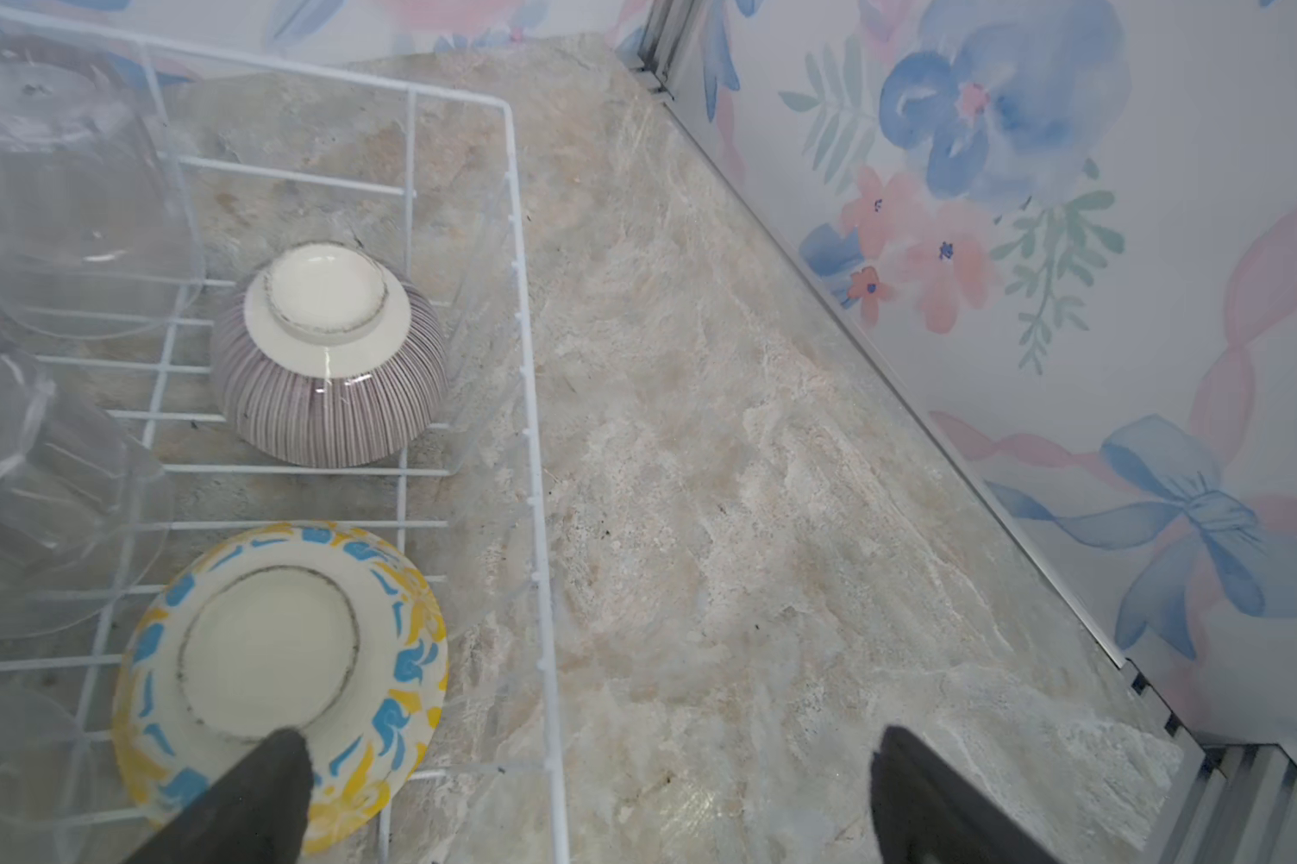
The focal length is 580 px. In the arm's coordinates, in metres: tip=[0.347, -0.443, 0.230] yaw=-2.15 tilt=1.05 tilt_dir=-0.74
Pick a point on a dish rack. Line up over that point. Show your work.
Dish rack: at (452, 835)
Where the gripper would land: (464, 797)
Offset right in the picture ~ -0.003 m
Offset up in the picture ~ -0.013 m
Picture right, in the arm's axes = (cos(yaw), sin(yaw)) = (cos(-2.15), sin(-2.15)) = (-0.547, -0.837)
Picture up, in the arm's axes = (-sin(yaw), cos(yaw)) = (0.837, -0.547)
Move = offset right * picture right + offset up * picture up = -0.003 * (-0.547, -0.837) + (-0.013) * (0.837, -0.547) = (-0.009, 0.010) m
Goal = tip + move = (0.347, -0.443) + (-0.009, 0.010) = (0.338, -0.433) m
Length of the move = sqrt((-0.009)**2 + 0.010**2) = 0.013 m
Lined up already (within 0.02 m)? 0.013 < 0.02, so yes
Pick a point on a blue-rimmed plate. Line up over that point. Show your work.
Blue-rimmed plate: at (297, 630)
Where the gripper would land: (464, 797)
Offset right in the picture ~ -0.070 m
Offset up in the picture ~ 0.044 m
Picture right, in the arm's axes = (cos(yaw), sin(yaw)) = (cos(-2.15), sin(-2.15)) = (-0.547, -0.837)
Picture up, in the arm's axes = (-sin(yaw), cos(yaw)) = (0.837, -0.547)
Move = offset right * picture right + offset up * picture up = -0.070 * (-0.547, -0.837) + 0.044 * (0.837, -0.547) = (0.075, 0.035) m
Goal = tip + move = (0.347, -0.443) + (0.075, 0.035) = (0.422, -0.408) m
Length of the move = sqrt(0.075**2 + 0.035**2) = 0.083 m
Lined up already (within 0.02 m)? 0.083 >= 0.02, so no
